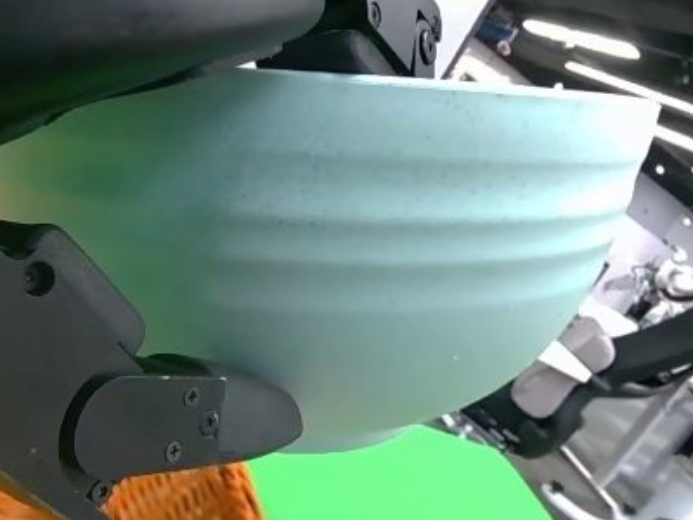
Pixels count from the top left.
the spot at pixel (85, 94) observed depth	3 inches
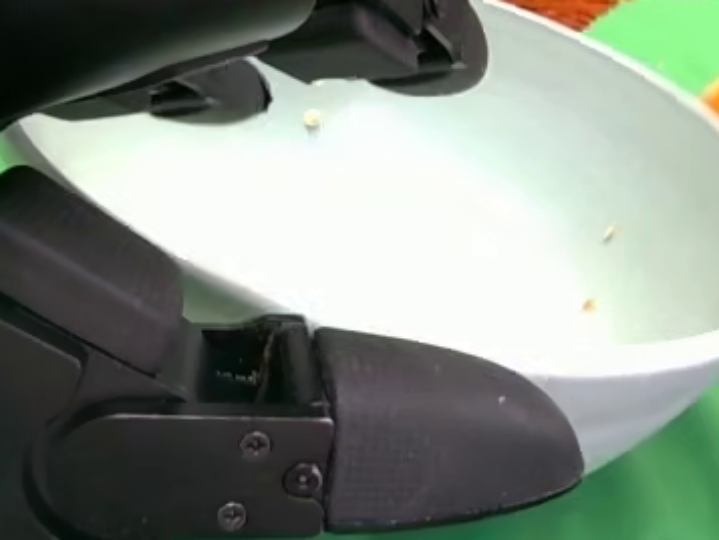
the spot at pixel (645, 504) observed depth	9 inches
